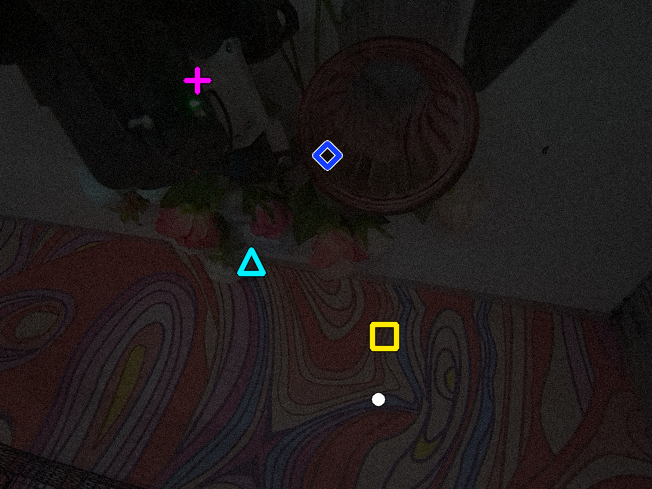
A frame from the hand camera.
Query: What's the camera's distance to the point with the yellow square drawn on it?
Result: It's 0.582 m away.
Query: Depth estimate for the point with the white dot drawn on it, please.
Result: That's 0.518 m.
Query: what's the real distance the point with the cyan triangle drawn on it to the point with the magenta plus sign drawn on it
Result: Just about 0.414 m.
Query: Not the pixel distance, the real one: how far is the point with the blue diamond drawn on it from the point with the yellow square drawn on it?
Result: I'd say 0.407 m.
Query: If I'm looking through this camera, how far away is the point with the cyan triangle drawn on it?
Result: The depth is 0.585 m.
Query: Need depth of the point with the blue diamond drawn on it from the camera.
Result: About 0.236 m.
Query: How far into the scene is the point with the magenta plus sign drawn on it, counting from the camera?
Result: The camera is 0.188 m from the point with the magenta plus sign drawn on it.
